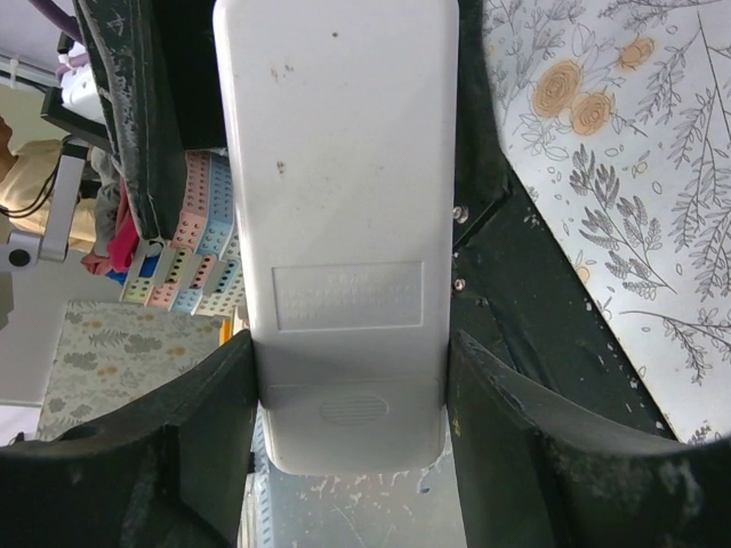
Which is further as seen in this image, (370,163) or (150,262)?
(150,262)

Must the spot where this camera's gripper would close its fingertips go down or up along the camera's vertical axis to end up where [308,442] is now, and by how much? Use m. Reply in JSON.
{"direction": "down", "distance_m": 0.027}

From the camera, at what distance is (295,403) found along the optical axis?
0.441ft

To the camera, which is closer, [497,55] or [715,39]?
[715,39]

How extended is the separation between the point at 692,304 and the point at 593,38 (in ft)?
0.616

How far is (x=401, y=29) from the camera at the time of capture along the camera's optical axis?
0.104m

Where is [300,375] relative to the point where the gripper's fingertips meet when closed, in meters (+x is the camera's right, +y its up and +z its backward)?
(-0.013, -0.007, 0.017)

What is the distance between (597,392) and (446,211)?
198 millimetres

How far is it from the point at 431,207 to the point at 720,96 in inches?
8.56

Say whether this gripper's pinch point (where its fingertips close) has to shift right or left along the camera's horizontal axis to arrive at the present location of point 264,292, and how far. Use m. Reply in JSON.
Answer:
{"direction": "left", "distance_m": 0.022}

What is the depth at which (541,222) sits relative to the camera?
12.81 inches

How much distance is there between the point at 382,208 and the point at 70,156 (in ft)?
2.332

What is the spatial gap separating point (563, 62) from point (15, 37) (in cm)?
105.4

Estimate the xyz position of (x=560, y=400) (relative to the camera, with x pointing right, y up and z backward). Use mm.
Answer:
(35, -23, -89)

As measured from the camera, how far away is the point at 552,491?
0.064m

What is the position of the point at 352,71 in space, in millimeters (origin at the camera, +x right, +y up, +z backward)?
(-3, 44, -107)

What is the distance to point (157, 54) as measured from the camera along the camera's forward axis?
124 mm

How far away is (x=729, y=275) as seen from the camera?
226 mm

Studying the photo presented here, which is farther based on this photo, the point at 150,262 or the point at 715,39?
the point at 150,262

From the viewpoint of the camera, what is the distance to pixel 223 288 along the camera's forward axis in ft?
2.482

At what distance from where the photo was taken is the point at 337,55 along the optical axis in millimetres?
106

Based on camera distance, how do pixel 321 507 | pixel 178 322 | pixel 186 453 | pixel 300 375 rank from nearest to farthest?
pixel 186 453 < pixel 300 375 < pixel 321 507 < pixel 178 322

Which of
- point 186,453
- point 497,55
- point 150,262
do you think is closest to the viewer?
point 186,453

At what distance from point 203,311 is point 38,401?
1.484 metres

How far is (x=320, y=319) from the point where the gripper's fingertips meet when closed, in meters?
0.025

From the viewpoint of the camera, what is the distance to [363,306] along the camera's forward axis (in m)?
0.126

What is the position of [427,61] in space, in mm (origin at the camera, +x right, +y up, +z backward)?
(13, 46, -107)
